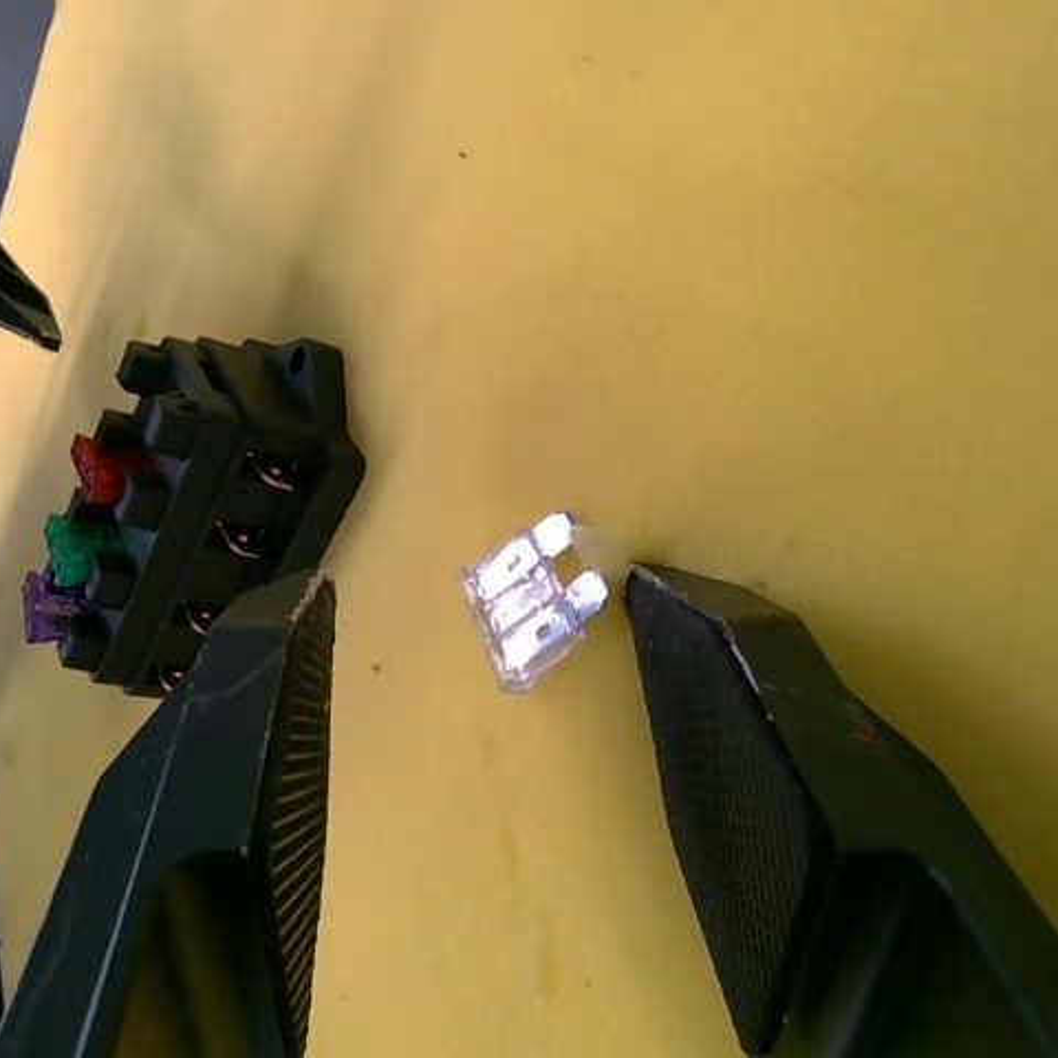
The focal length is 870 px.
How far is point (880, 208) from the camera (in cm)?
8.6
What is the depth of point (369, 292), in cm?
15.7
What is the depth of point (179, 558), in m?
0.154
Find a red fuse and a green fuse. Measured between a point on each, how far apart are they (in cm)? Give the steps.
Red fuse: pixel (100, 463), depth ~ 15.6 cm
Green fuse: pixel (76, 541), depth ~ 16.5 cm
Gap in the image plane ~ 1.6 cm
Depth gap = 16.5 - 15.6 = 0.9 cm
Straight-line distance = sqrt(gap in the image plane**2 + depth gap**2) = sqrt(1.6**2 + 0.9**2) = 1.8 cm
